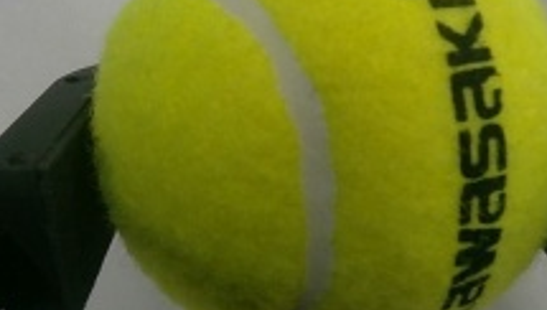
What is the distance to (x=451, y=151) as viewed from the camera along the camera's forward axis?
0.06m

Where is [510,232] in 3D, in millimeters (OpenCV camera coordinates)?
(29, 9, 68)

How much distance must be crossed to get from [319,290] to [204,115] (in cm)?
2.5

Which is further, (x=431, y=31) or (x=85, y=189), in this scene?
(x=85, y=189)

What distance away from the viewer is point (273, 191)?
6.4 cm

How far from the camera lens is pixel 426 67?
6.0 cm

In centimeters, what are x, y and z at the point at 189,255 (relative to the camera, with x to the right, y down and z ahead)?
(-1.1, 1.3, 7.1)

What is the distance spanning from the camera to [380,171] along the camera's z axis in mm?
61

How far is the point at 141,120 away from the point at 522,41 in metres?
0.05

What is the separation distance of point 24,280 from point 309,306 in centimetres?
4.0

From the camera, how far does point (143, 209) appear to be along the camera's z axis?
7.3cm

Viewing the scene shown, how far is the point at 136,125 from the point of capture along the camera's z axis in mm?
70

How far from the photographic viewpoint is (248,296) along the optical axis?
0.233ft

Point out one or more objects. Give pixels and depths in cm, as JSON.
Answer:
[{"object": "yellow tennis ball", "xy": [334, 120], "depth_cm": 6.0}]

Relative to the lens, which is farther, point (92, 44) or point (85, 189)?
point (92, 44)

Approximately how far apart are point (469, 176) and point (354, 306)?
21 millimetres

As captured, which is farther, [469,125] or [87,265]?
[87,265]

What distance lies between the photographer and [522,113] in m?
0.06
